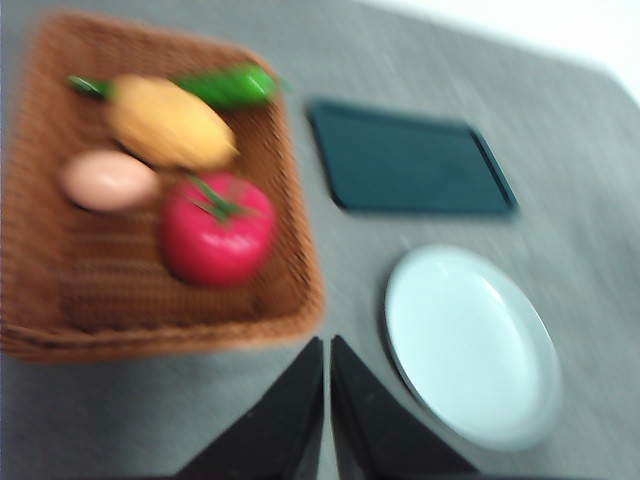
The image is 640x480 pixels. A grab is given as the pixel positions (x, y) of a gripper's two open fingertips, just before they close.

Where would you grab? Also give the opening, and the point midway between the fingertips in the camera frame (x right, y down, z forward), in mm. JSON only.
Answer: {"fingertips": [[153, 206], [274, 256]], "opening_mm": 90, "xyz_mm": [-79, -6, 322]}

